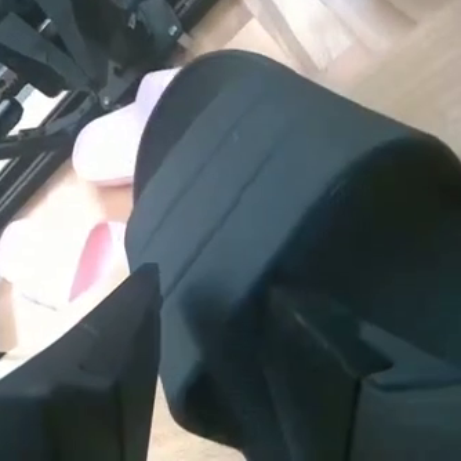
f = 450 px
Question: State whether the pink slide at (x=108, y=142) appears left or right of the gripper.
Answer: left

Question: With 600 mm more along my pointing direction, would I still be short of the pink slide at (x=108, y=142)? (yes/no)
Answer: no

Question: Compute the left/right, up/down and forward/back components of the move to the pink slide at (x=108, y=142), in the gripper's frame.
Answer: 75 mm to the left, 38 mm down, 346 mm forward

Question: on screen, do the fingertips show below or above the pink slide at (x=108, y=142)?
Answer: below

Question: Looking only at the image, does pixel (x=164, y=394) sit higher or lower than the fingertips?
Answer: lower

